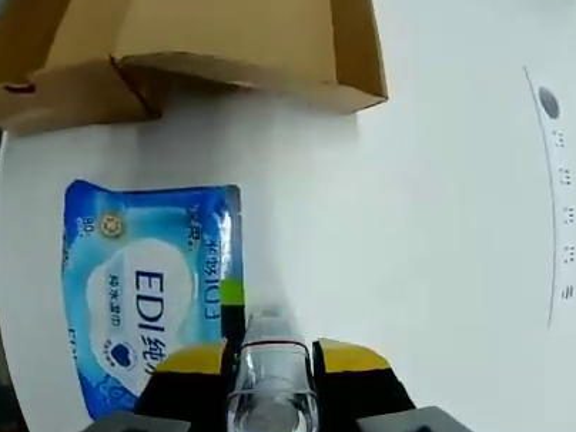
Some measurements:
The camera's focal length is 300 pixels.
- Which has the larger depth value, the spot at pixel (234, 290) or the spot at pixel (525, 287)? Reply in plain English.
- It's the spot at pixel (525, 287).
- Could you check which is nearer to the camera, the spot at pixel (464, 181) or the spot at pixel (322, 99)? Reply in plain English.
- It looks like the spot at pixel (322, 99) is nearer.
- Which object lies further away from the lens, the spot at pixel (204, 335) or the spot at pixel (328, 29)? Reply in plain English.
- Looks like the spot at pixel (328, 29).
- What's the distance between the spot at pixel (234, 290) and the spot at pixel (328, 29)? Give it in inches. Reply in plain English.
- Roughly 8.2 in.
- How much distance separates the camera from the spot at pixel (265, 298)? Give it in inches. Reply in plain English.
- I'd say 7.9 in.
